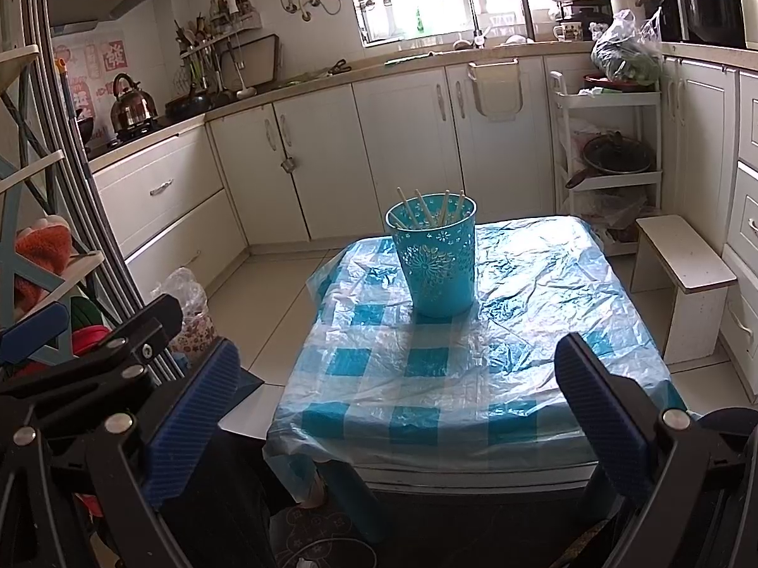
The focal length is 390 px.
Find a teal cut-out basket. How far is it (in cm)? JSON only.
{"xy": [437, 258], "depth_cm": 52.6}
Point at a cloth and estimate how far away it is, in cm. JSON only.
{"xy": [385, 389], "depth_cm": 46.3}
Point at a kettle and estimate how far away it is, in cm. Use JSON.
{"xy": [132, 110], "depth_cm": 140.9}
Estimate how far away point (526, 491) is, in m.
0.64
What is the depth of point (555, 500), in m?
0.60
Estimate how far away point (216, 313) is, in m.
1.50
